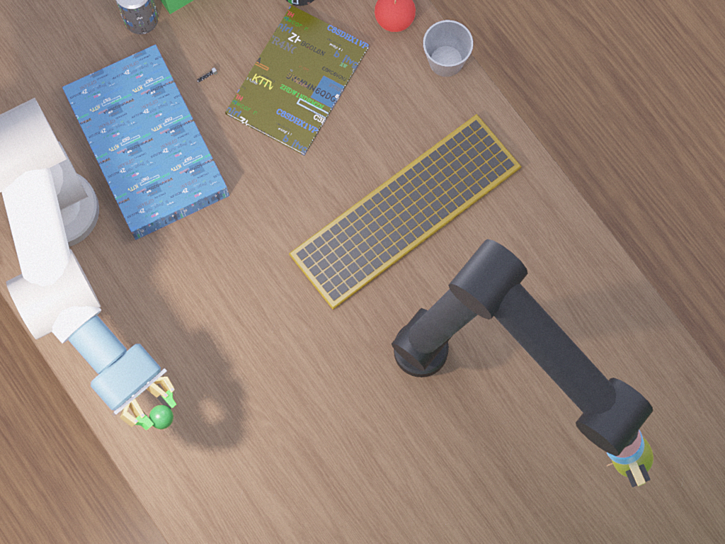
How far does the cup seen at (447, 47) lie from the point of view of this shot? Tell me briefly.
2.99 metres.
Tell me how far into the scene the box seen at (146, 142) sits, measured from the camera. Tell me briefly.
2.89 metres.
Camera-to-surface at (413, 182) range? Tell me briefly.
Around 2.90 metres.
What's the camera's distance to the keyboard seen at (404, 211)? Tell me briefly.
I'd say 2.89 metres.
